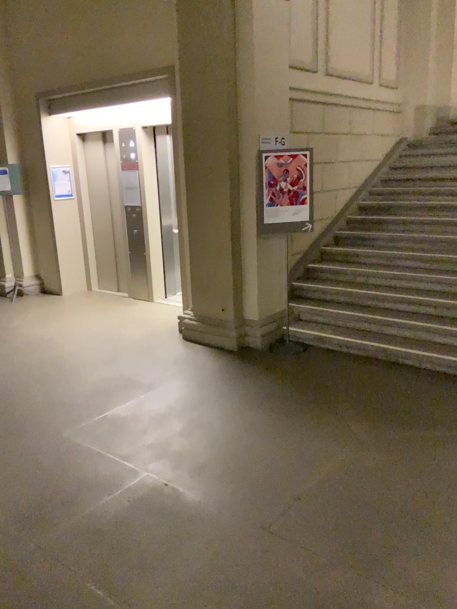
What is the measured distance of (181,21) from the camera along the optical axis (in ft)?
15.4

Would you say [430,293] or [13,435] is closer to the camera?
[13,435]

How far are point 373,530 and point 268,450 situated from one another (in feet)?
2.82

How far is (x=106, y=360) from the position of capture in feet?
15.8

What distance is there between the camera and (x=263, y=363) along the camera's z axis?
4.68 m

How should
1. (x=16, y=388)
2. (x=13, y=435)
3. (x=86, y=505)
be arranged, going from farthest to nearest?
(x=16, y=388) → (x=13, y=435) → (x=86, y=505)

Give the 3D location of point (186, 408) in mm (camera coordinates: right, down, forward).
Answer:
(-307, 754, 3851)

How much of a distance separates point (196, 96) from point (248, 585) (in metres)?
3.99

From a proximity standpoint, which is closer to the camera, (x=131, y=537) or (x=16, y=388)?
(x=131, y=537)

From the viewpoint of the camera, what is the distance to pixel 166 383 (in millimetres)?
4313

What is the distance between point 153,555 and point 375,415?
1.85 meters

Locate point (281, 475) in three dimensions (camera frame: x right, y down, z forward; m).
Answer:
(0.29, 0.95, 2.96)

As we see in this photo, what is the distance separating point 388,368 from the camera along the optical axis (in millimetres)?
4407

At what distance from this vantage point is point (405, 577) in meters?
2.22

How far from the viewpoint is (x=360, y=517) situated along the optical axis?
8.51 feet

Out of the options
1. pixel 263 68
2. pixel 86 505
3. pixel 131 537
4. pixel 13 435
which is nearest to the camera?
pixel 131 537

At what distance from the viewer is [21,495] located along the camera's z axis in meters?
2.86

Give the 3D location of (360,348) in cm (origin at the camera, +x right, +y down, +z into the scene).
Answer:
(119, 39, 476)

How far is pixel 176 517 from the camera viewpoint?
2630mm

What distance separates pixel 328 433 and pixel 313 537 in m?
1.00

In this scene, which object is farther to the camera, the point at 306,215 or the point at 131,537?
the point at 306,215

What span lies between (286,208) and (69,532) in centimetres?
314

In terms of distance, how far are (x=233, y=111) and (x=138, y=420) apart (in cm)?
275
